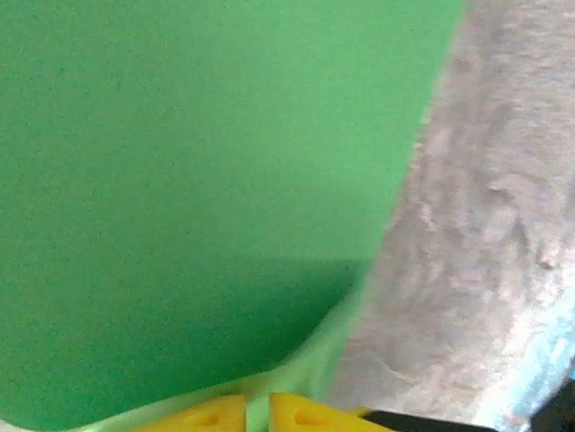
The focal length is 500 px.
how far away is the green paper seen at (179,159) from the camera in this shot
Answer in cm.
7.9 centimetres.
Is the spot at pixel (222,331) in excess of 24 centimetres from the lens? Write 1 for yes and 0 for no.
0
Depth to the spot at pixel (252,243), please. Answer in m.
About 0.098 metres from the camera.
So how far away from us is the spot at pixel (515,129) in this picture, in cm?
Roughly 16.0 centimetres from the viewpoint.
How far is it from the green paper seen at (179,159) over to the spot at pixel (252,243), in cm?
About 2.6 centimetres apart.
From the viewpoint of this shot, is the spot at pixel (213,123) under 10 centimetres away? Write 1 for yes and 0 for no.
1
